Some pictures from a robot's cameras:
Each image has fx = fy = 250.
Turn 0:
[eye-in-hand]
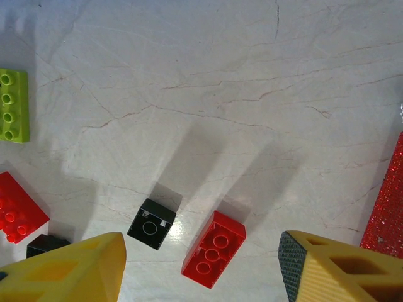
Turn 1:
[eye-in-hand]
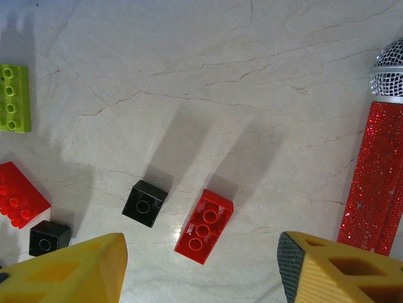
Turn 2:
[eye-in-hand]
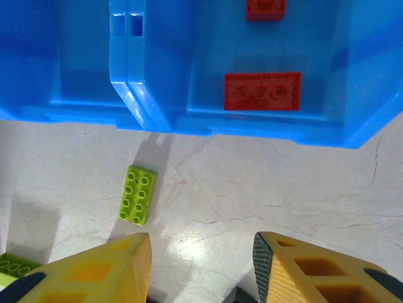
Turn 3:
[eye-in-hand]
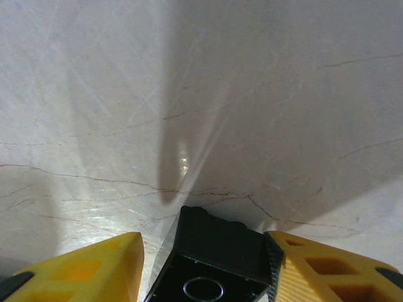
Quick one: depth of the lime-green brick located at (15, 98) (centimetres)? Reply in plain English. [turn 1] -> Around 23.4 centimeters.
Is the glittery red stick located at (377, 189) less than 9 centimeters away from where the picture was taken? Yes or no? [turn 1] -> no
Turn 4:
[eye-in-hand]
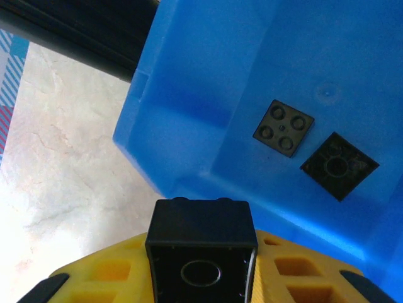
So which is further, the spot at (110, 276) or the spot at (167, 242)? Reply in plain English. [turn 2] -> the spot at (167, 242)
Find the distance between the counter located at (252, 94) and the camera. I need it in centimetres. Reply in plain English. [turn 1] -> 21.9 centimeters, roughly.
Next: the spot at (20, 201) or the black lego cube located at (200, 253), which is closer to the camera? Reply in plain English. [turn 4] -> The nearer one is the black lego cube located at (200, 253).
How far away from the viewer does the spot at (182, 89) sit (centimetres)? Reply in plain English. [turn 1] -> I'd say 22.5 centimeters.
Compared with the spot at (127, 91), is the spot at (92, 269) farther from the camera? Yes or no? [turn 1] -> no
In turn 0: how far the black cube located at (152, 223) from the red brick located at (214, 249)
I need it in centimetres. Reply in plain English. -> Somewhere around 5.9 centimeters.
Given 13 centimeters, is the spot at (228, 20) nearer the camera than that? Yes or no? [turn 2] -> no
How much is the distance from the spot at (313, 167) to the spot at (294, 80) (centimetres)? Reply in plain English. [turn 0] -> 7.5 centimeters or so.
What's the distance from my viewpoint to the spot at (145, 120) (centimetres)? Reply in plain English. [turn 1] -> 23.5 centimeters, roughly.
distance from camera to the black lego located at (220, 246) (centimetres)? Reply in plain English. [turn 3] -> Depth: 7.5 centimeters.
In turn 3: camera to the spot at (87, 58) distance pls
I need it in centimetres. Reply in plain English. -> Depth: 6.8 centimeters.
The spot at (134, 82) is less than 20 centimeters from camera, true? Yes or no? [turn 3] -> yes
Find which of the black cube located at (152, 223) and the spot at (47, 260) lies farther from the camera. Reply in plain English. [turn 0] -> The black cube located at (152, 223), I'd say.
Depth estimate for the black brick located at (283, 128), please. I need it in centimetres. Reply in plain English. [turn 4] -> Around 17.5 centimeters.
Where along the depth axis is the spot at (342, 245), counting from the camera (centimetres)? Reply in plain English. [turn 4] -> I'd estimate 16.8 centimeters.
